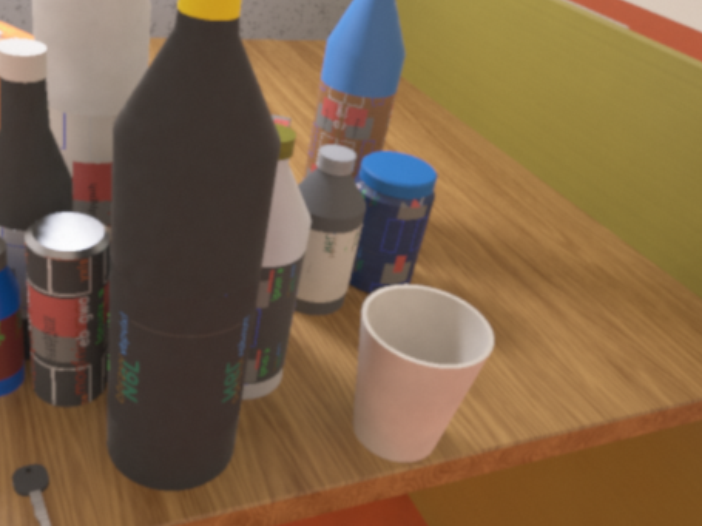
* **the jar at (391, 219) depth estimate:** 26.1 inches
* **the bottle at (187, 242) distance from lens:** 14.8 inches
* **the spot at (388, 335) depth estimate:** 22.1 inches
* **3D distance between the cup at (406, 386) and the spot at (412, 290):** 3.3 inches
